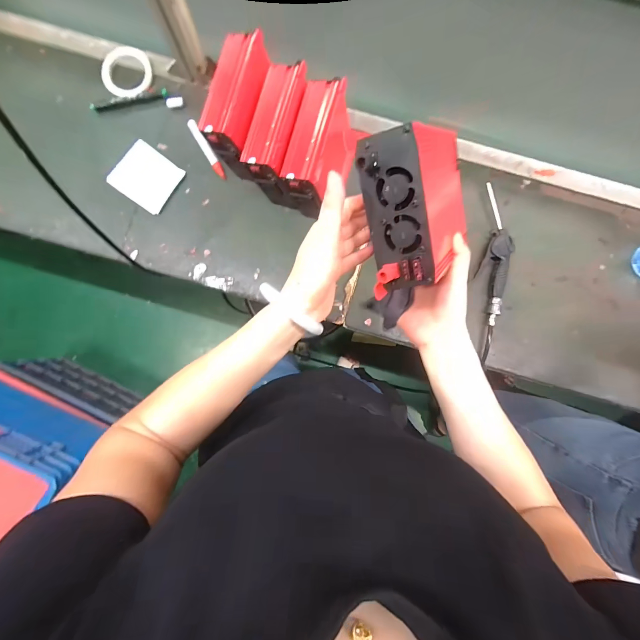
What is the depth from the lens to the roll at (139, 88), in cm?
62.9
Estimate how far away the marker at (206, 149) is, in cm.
62.5
